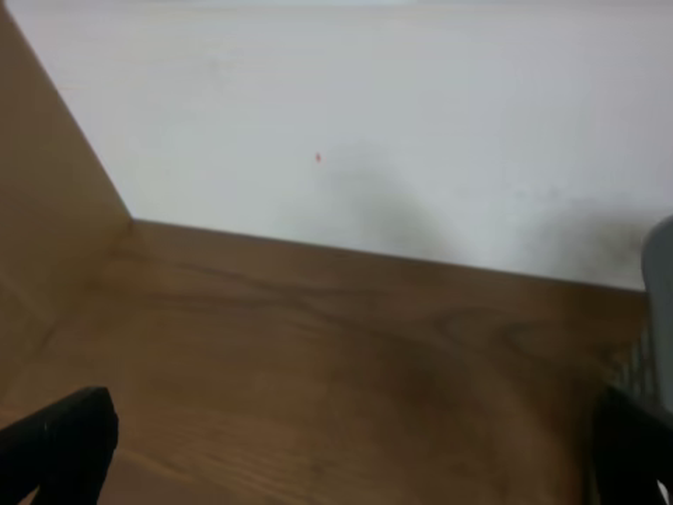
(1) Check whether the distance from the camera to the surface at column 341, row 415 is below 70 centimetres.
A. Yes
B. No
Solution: A
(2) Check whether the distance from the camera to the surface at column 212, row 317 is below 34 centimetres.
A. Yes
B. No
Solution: B
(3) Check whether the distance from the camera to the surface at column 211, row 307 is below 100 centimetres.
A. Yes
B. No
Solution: A
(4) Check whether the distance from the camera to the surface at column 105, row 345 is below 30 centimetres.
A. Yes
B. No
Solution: B
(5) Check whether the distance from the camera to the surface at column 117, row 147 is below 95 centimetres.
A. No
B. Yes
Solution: B
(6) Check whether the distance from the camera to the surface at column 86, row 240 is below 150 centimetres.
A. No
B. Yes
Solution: B
